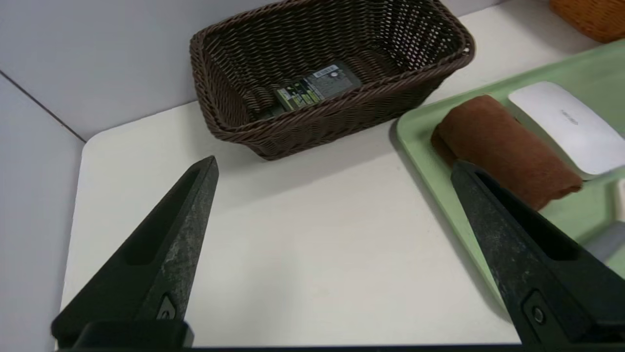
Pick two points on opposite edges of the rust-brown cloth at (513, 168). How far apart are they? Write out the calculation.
True size ~ 12.5 cm
Edges: (449, 112), (550, 200)
Size in pixels = sqrt((550 - 449)**2 + (200 - 112)**2) = 134 px
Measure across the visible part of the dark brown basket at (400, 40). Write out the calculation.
True size ~ 29.7 cm
Edges: (200, 105), (457, 21)
Size in pixels = sqrt((457 - 200)**2 + (105 - 21)**2) = 270 px
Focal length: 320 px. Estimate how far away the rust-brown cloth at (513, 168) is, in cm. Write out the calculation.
Distance = focal length * true size / size in pixels = 320 * 12.5 / 134 = 29.9 cm
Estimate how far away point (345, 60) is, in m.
0.475
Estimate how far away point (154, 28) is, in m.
0.398
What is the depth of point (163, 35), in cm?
40.7
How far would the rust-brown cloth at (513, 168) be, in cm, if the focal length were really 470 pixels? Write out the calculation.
Distance = focal length * true size / size in pixels = 470 * 12.5 / 134 = 43.8 cm
